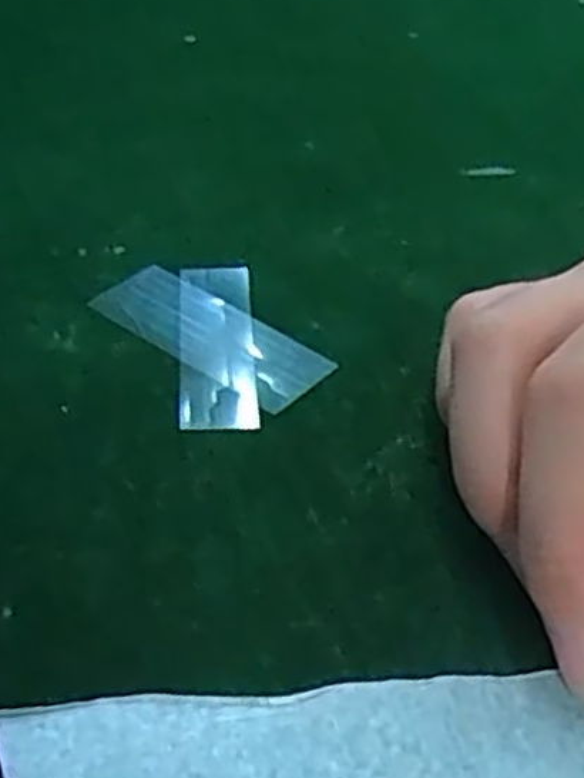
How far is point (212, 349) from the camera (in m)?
0.221
